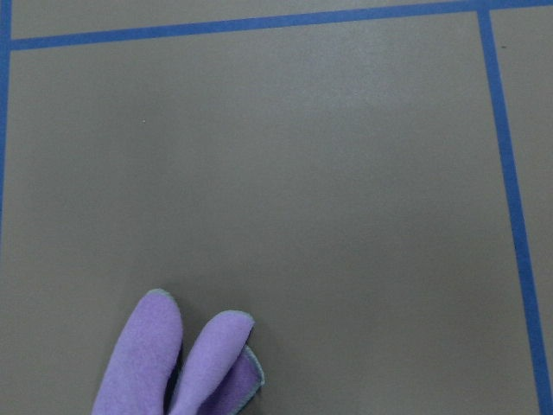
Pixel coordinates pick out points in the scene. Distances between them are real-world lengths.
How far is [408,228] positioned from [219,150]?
155 mm

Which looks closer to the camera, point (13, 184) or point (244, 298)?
point (244, 298)

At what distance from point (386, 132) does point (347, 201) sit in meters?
0.062

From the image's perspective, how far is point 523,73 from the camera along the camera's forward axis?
311 mm

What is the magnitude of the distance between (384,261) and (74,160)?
252 mm

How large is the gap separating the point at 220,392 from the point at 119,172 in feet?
0.590

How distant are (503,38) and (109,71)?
317mm

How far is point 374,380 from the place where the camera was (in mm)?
282

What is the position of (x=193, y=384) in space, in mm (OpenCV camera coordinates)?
(-52, 110, 248)

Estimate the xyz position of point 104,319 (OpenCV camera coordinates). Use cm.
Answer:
(-12.9, 8.4, 29.6)

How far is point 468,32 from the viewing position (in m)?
0.318

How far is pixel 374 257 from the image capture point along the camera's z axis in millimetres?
295

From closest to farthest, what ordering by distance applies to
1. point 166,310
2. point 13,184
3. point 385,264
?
point 166,310
point 385,264
point 13,184

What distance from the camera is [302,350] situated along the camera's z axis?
0.941 ft

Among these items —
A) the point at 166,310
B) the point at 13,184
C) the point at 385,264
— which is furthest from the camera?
the point at 13,184

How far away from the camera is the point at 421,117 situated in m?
0.309

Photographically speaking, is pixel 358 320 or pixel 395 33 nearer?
pixel 358 320

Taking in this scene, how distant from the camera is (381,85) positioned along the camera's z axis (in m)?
0.314

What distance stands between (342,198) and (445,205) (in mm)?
76

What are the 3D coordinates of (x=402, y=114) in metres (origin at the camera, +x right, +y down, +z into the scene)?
(0.097, -0.071, 0.310)

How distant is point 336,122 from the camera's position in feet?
1.021

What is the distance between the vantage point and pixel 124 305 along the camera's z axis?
0.974ft

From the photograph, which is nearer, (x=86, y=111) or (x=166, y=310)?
(x=166, y=310)
